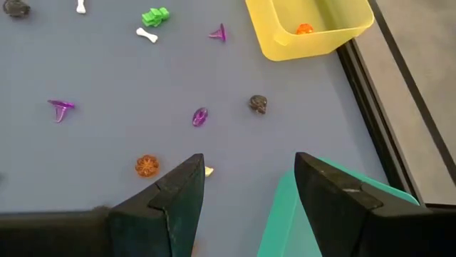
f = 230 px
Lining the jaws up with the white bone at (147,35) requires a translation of 10.7cm left and 6.2cm up.
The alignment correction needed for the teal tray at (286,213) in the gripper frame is 4.4cm right and 9.4cm down.
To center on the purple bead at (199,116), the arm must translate left.
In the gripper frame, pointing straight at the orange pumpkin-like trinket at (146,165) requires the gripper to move down.
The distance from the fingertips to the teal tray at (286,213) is 13.0cm.
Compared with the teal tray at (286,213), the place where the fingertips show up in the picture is higher.
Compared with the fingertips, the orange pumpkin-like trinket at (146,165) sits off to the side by 9.4cm left.
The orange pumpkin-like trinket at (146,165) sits 24.0cm from the camera.
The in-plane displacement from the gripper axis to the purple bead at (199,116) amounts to 4.2cm left and 2.7cm down.
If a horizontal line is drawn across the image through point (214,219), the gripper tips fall above it.
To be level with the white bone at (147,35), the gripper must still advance 20.6cm.
